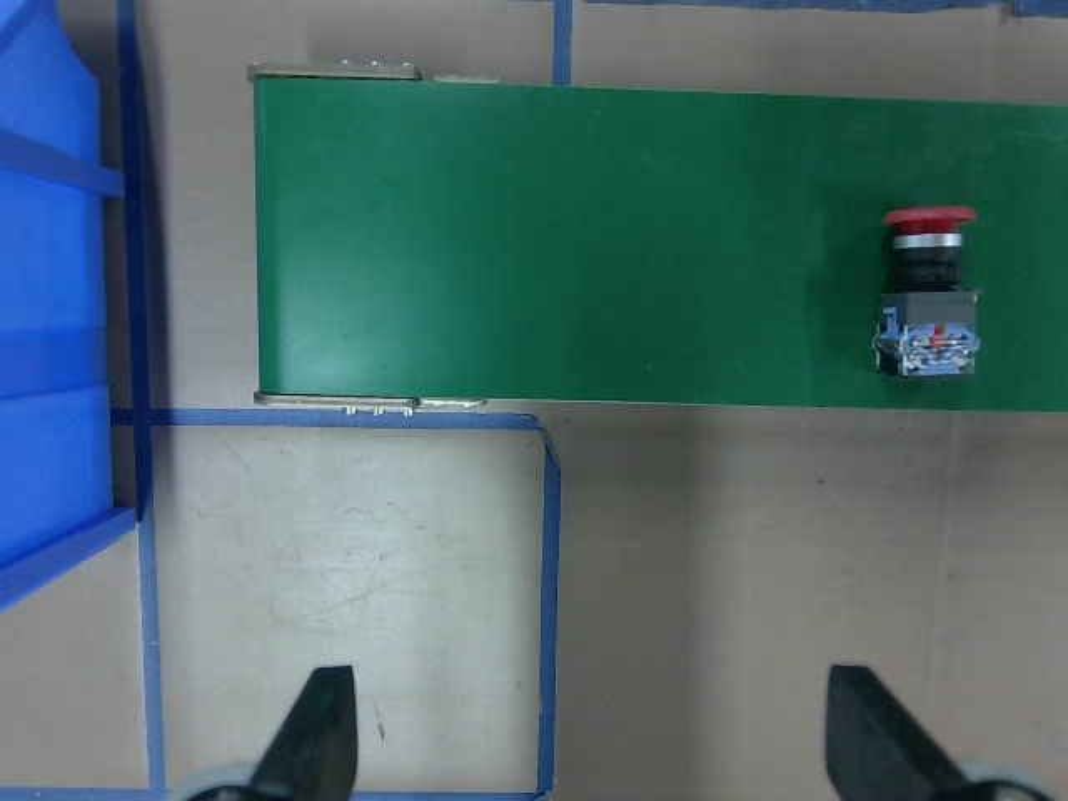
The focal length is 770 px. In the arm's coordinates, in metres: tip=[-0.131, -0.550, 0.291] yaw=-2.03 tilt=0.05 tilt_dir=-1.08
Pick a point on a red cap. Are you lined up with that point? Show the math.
Red cap: pixel (937, 217)
Spot straight below the gripper: (549, 463)
Error right in the picture ≈ 0.185 m
Error up in the picture ≈ 0.126 m
Picture right, in the arm's axes = (cos(yaw), sin(yaw)) = (cos(-2.03), sin(-2.03)) = (-0.443, -0.896)
Picture up, in the arm's axes = (-sin(yaw), cos(yaw)) = (0.896, -0.443)
Move = error right × picture right + error up × picture up = 0.185 × (-0.443, -0.896) + 0.126 × (0.896, -0.443) = (0.031, -0.222) m
Target = tip + move = (-0.131, -0.550) + (0.031, -0.222) = (-0.100, -0.772) m
Length of the move = √(0.031² + (-0.222)²) = 0.224 m
Lined up (within 0.02 m)? 0.224 ≥ 0.02, so no
